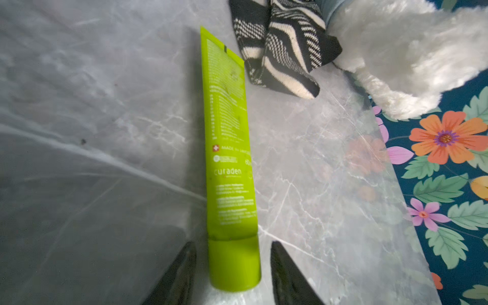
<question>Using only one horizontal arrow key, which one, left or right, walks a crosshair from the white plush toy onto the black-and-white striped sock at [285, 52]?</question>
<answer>left</answer>
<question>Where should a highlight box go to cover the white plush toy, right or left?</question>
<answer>right</answer>
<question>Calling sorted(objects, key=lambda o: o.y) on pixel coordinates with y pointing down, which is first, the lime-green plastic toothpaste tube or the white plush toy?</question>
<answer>the white plush toy</answer>
